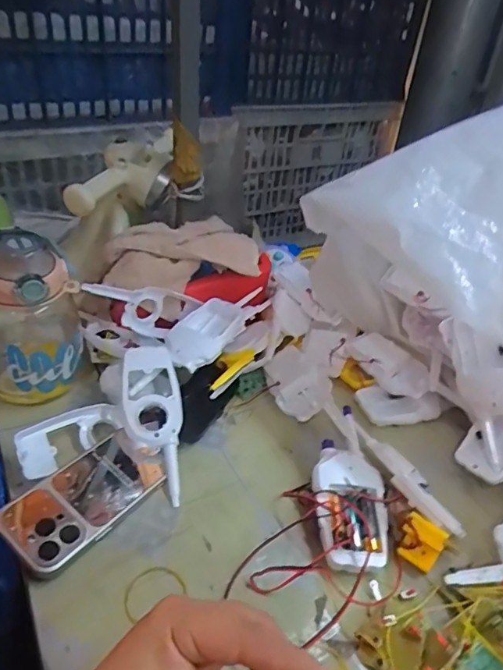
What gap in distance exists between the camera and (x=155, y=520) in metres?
0.433

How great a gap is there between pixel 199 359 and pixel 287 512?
182 millimetres

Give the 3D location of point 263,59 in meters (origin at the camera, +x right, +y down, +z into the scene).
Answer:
(0.029, -0.654, 1.135)

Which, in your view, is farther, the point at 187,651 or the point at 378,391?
the point at 378,391

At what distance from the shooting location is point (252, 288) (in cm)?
61.4

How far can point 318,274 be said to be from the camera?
0.590 metres

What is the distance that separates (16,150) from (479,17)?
43.23 inches

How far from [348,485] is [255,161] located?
1.010 meters

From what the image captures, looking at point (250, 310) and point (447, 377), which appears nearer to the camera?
point (447, 377)

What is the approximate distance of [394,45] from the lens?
50.52 inches

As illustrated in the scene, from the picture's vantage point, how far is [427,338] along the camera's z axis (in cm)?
58.1

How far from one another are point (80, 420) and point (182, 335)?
14.1 cm

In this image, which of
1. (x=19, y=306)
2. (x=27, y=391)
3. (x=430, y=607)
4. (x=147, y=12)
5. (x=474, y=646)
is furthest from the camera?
(x=147, y=12)

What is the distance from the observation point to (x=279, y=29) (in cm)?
108.1

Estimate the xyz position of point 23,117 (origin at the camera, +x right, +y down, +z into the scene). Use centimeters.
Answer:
(-42.2, -40.4, 88.7)

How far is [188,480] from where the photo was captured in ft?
1.524

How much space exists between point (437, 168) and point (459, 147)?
1.17 inches

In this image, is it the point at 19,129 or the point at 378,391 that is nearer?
the point at 378,391

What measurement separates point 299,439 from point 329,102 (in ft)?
3.501

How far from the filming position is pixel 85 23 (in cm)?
81.2

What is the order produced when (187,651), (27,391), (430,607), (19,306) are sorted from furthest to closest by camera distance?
(27,391) → (19,306) → (430,607) → (187,651)

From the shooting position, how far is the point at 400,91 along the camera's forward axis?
4.517ft

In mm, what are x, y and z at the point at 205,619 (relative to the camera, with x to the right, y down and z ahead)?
(-20, 125, 209)
